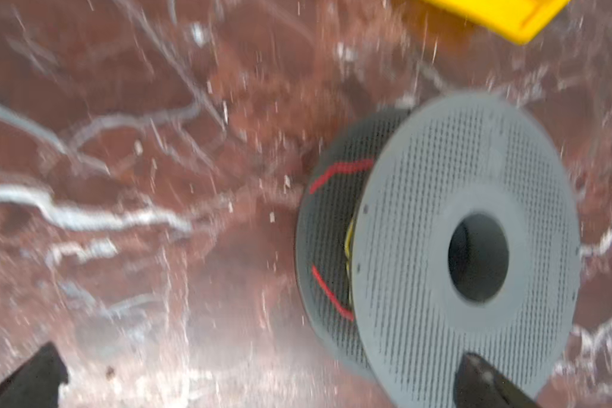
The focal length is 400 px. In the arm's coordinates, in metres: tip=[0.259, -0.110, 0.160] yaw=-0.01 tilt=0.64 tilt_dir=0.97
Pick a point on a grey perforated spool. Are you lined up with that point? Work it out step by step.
Grey perforated spool: pixel (469, 167)
Where the gripper would land, going straight down: (148, 254)
Offset right in the image ≈ 0.189 m
Offset up in the image ≈ 0.050 m
Image right, in the arm's axes = (cos(yaw), sin(yaw)) = (cos(-0.01), sin(-0.01)) = (1.000, -0.010)
Image up, in the arm's axes = (-sin(yaw), cos(yaw)) = (0.010, 1.000)
Move = offset right * image right + offset up * image up = 0.189 * (1.000, -0.010) + 0.050 * (0.010, 1.000) = (0.190, 0.048) m
Target = tip + move = (0.259, -0.110) + (0.190, 0.048) = (0.449, -0.062) m
Length of the move = sqrt(0.190^2 + 0.048^2) = 0.196 m
Lined up (within 0.02 m)? 0.196 >= 0.02, so no
